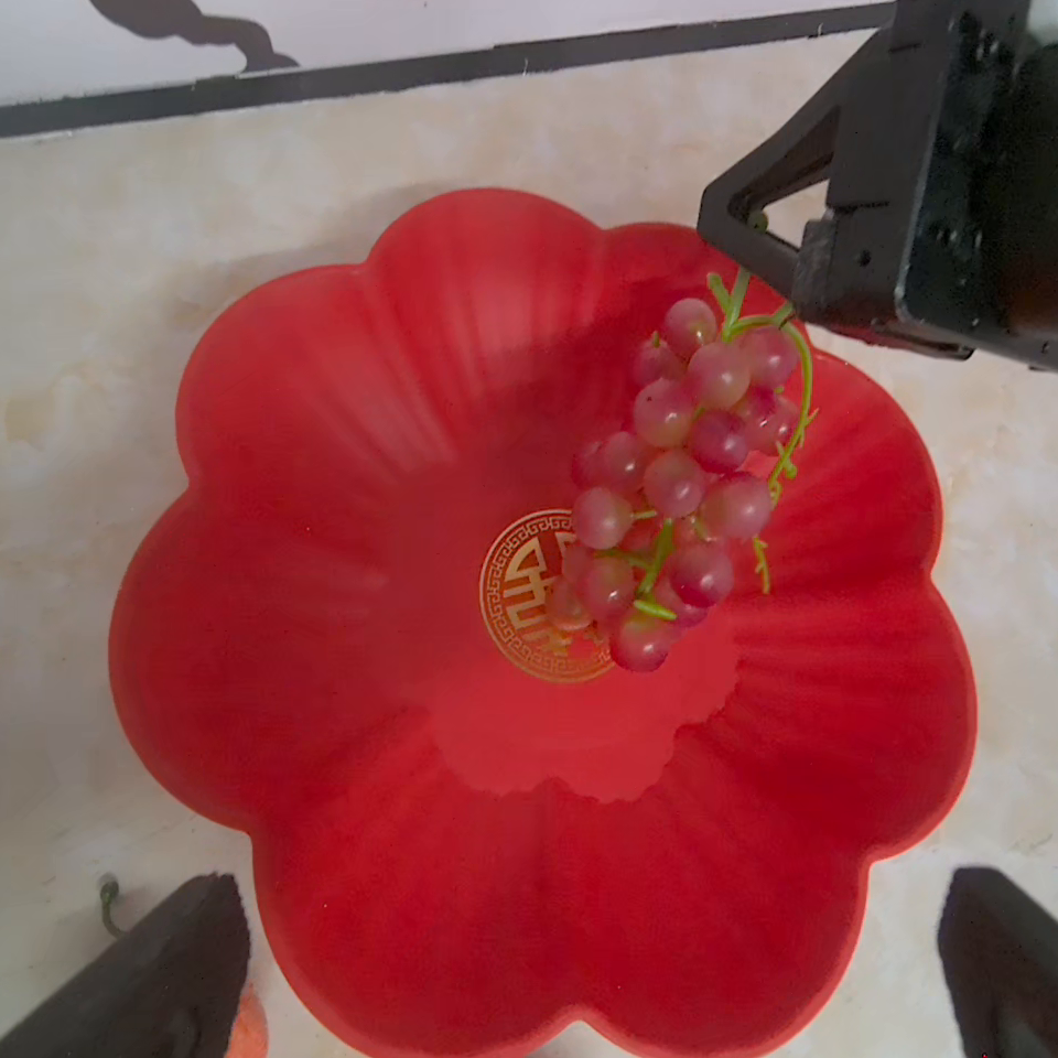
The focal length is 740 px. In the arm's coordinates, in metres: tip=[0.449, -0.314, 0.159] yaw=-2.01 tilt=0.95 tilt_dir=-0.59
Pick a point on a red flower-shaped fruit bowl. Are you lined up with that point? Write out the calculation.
Red flower-shaped fruit bowl: pixel (320, 442)
Going straight down, the gripper lands at: (486, 907)
Offset right in the picture ≈ -0.061 m
Offset up in the picture ≈ 0.126 m
Picture right, in the arm's axes = (cos(yaw), sin(yaw)) = (cos(-2.01), sin(-2.01)) = (-0.425, -0.905)
Picture up, in the arm's axes = (-sin(yaw), cos(yaw)) = (0.905, -0.425)
Move = offset right * picture right + offset up * picture up = -0.061 * (-0.425, -0.905) + 0.126 * (0.905, -0.425) = (0.140, 0.002) m
Target = tip + move = (0.449, -0.314) + (0.140, 0.002) = (0.589, -0.312) m
Distance to move = sqrt(0.140^2 + 0.002^2) = 0.140 m
Lined up (within 0.02 m)? 0.140 >= 0.02, so no
